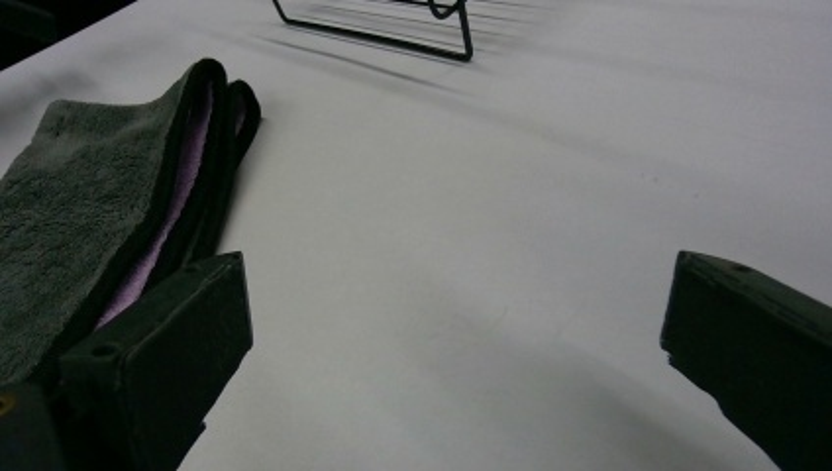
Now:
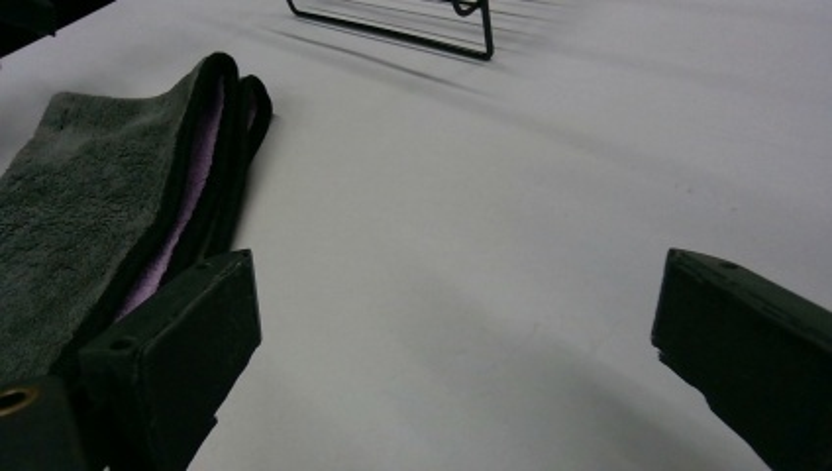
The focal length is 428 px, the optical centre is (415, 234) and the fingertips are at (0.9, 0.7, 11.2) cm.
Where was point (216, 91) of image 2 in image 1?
[205, 95]
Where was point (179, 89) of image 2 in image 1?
[170, 94]
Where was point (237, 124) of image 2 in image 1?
[225, 127]
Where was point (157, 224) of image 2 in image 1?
[147, 222]
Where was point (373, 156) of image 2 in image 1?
[357, 155]
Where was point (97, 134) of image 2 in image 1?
[91, 139]
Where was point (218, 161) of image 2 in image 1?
[207, 163]
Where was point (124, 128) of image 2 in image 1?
[118, 133]
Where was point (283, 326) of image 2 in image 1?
[275, 327]
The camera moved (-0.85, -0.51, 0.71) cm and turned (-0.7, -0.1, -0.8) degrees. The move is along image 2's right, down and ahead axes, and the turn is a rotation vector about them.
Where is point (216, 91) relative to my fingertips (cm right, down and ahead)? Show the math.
Same point in image 1: (205, 95)
Lens distortion: small
Corrected for the turn = (205, 95) rotated by (0.7, 0.1, 0.8) degrees = (207, 86)
Parallax in x = 207 - 216 = -9 px, too small to triangulate
Depth by eye ≈ 22.3 cm
Right of the camera ≈ -10.4 cm
Down from the camera ≈ -7.6 cm
Offset = (right, down, depth) - fingertips = (-10.4, -7.6, 22.3) - (0.9, 0.7, 11.2) = (-11.3, -8.3, 11.1) cm
Between the fingers? no
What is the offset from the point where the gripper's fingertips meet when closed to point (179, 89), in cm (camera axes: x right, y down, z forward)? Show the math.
Same point in image 1: (170, 94)
Lens distortion: small
Corrected for the turn = (170, 94) rotated by (0.7, 0.1, 0.8) degrees = (172, 85)
Parallax in x = 172 - 179 = -7 px, too small to triangulate
Depth by eye ≈ 24.9 cm
Right of the camera ≈ -13.8 cm
Down from the camera ≈ -8.6 cm
Offset = (right, down, depth) - fingertips = (-13.8, -8.6, 24.9) - (0.9, 0.7, 11.2) = (-14.7, -9.3, 13.7) cm
Between the fingers? no
